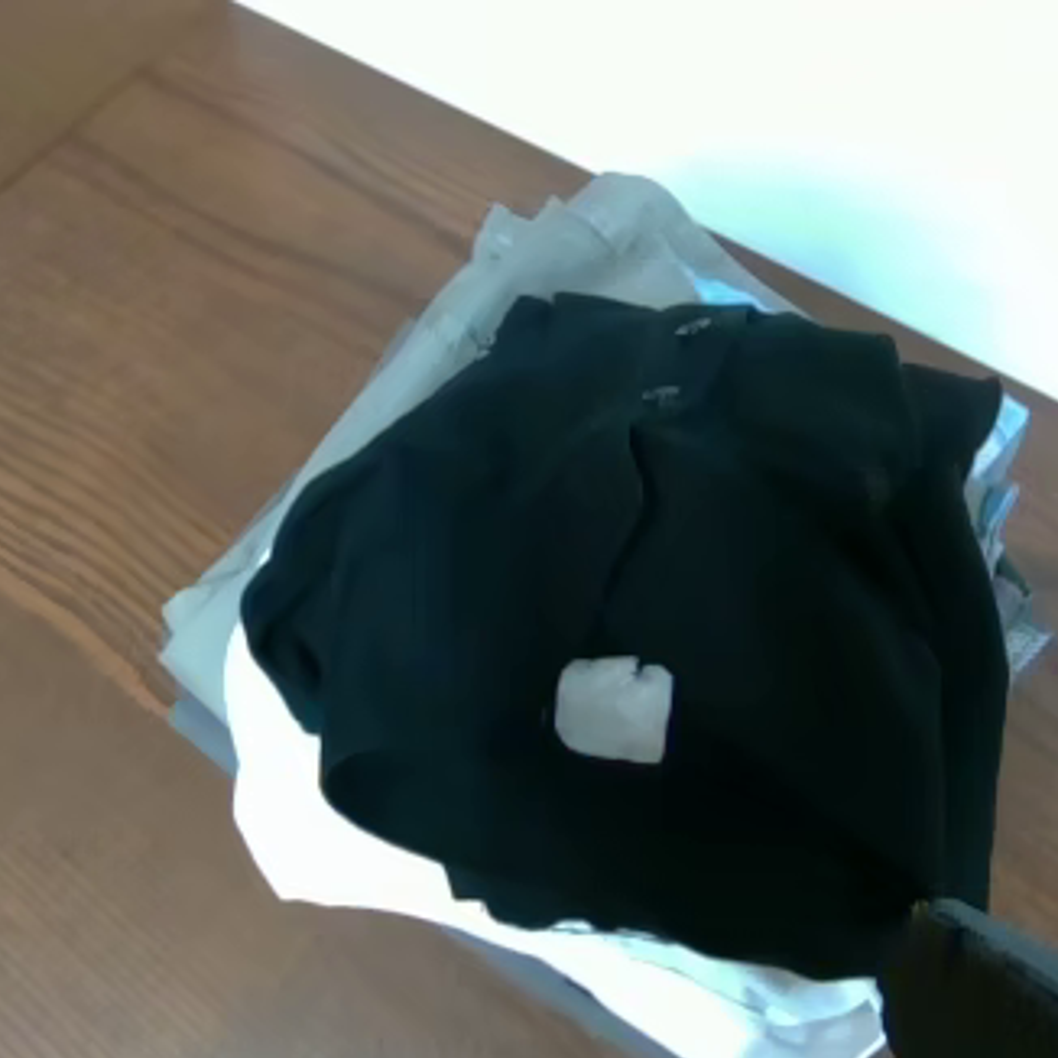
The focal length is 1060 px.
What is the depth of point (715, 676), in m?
0.274
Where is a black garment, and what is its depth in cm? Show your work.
Position in the image: (660, 491)
Endpoints: (252, 590), (1004, 664)
Span in the image = √((1004 − 252)² + (664 − 590)²) = 756 px
Actual span ≈ 22.0 cm
Depth = focal length × actual span ÷ span in the image = 1060 × 22.0 ÷ 756 = 30.8 cm
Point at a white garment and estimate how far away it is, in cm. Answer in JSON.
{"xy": [777, 1033], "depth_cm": 30.2}
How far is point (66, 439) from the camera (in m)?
0.495
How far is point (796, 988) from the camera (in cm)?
29.1
